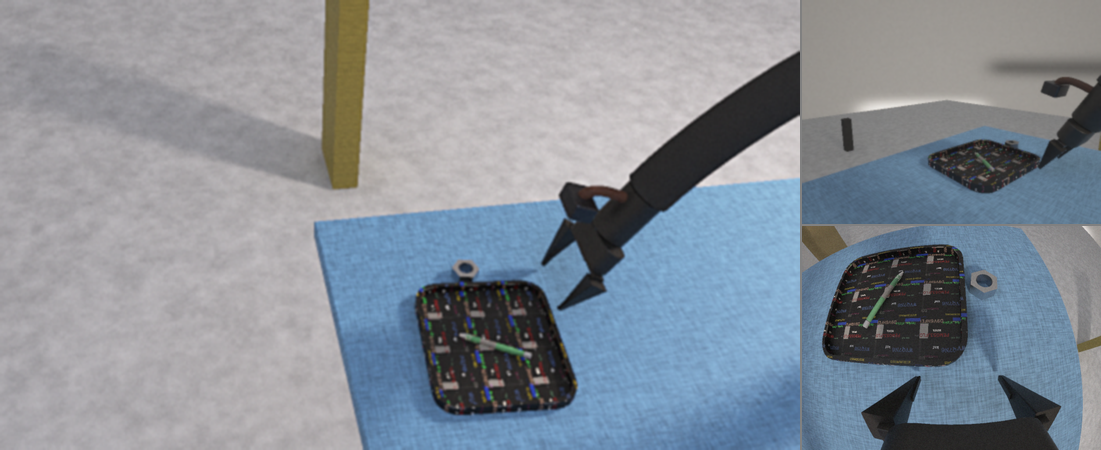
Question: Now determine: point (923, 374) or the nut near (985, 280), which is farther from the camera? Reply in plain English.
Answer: It's the nut near (985, 280).

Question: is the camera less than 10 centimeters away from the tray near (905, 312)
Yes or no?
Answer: no

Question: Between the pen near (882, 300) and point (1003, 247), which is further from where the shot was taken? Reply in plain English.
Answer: It would be point (1003, 247).

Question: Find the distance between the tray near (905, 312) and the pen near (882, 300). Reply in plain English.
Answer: roughly 3.6 centimeters

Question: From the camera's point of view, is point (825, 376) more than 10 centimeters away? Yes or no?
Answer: yes

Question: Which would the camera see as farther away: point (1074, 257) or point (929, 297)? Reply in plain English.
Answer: Point (1074, 257), by depth.

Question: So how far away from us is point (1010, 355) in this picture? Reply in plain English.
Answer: 14.7 centimeters, roughly.

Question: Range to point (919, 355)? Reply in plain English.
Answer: Depth: 14.5 centimeters.

